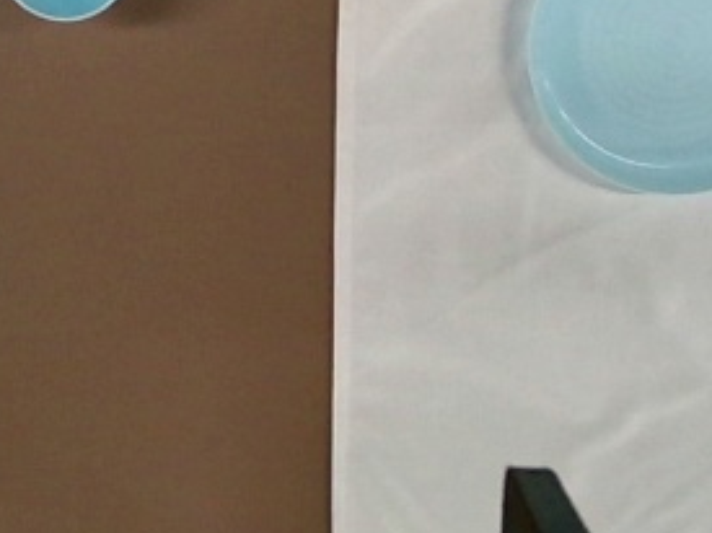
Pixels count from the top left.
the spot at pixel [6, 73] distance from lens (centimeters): 60
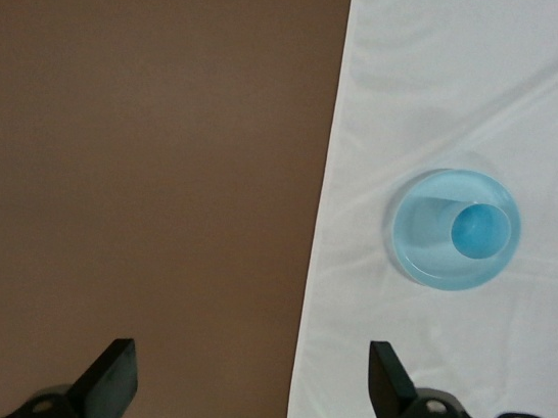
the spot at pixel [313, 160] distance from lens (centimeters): 60
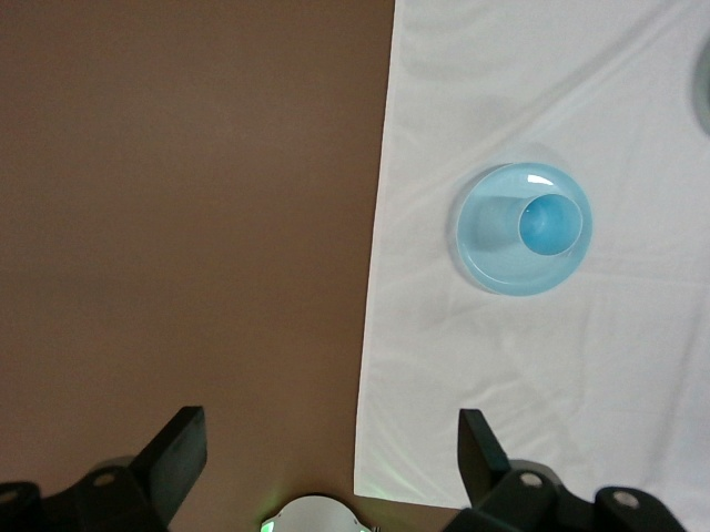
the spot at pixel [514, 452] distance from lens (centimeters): 67
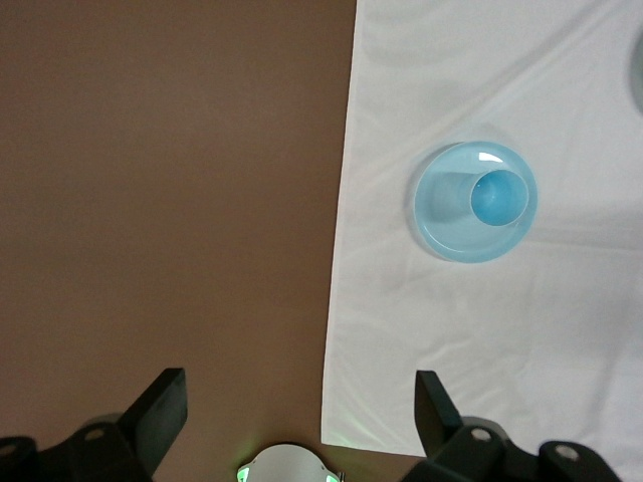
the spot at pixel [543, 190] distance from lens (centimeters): 59
